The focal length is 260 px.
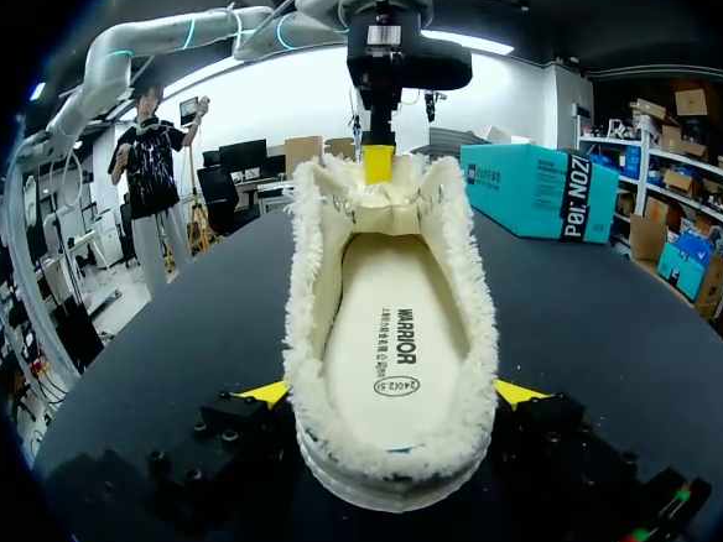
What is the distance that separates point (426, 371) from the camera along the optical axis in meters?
0.10

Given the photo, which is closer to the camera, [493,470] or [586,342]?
[493,470]

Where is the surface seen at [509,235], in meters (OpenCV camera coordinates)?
(0.224, -0.056, 0.349)

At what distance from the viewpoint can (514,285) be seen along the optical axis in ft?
0.68

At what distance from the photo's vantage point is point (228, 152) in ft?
7.58

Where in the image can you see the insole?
(398, 339)

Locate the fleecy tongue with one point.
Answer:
(379, 208)

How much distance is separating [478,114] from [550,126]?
981 millimetres

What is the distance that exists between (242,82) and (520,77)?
11.412ft

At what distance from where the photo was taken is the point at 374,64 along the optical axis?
17.0 centimetres

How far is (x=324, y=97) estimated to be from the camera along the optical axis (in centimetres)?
247.8

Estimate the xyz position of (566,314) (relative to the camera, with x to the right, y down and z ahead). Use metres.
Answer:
(0.163, 0.034, 0.159)

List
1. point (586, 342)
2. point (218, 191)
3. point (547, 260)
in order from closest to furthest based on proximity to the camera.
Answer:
point (586, 342)
point (547, 260)
point (218, 191)

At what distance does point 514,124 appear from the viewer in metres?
2.44

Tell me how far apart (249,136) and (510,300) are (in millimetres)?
3312

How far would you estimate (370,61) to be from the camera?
167 mm

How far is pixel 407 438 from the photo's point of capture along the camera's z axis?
2.73 inches

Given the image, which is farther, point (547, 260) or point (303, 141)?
point (303, 141)

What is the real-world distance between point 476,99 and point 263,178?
2.65 m
